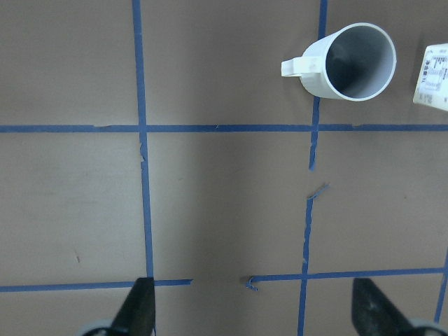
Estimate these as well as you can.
1. For the gripper to line up with the cup at 348,66, what vertical move in the tool frame is needed? No need to be exact.
7 inches up
2. left shift needed to align gripper with the cup at 348,66?
no
3. how far in front of the tool tip is the cup at 348,66, along the approach
No need to be exact.
around 12 inches
